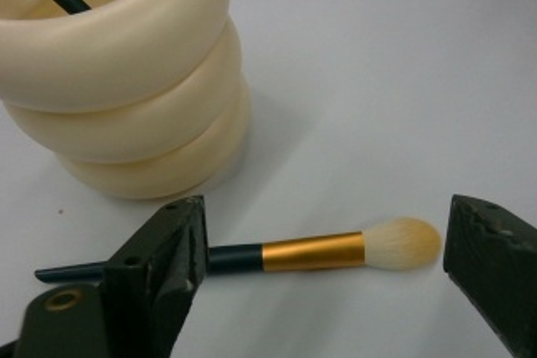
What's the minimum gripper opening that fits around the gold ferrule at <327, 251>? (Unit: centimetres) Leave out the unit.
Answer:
1.3
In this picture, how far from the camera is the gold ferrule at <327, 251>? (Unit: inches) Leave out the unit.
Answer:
6.3
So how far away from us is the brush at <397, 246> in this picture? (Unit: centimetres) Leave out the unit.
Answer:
15.4
